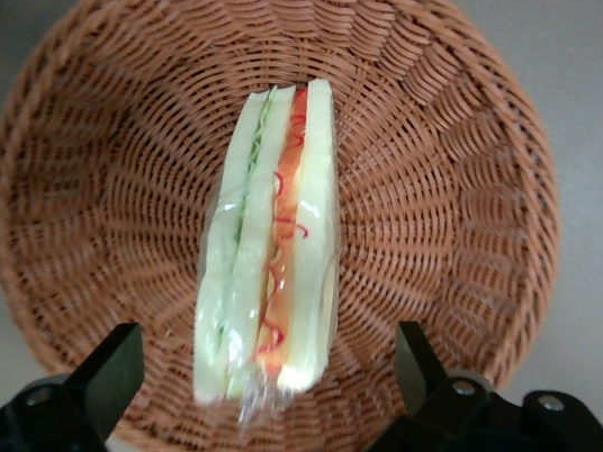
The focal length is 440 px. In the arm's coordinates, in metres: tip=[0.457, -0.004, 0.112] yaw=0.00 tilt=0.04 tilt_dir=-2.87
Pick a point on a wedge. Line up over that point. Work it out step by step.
Wedge: at (268, 250)
Going straight down, the gripper lands at: (295, 320)
Error right in the image ≈ -0.012 m
Error up in the image ≈ 0.023 m
Image right, in the arm's axes = (cos(yaw), sin(yaw)) = (cos(0.00), sin(0.00)) = (1.000, 0.000)
Image up, in the arm's axes = (-sin(yaw), cos(yaw)) = (0.000, 1.000)
Move = error right × image right + error up × image up = -0.012 × (1.000, 0.000) + 0.023 × (0.000, 1.000) = (-0.012, 0.023) m
Target = tip + move = (0.457, -0.004) + (-0.012, 0.023) = (0.445, 0.019) m
Length of the move = √((-0.012)² + 0.023²) = 0.026 m
Already lined up (within 0.02 m)? 0.026 ≥ 0.02, so no
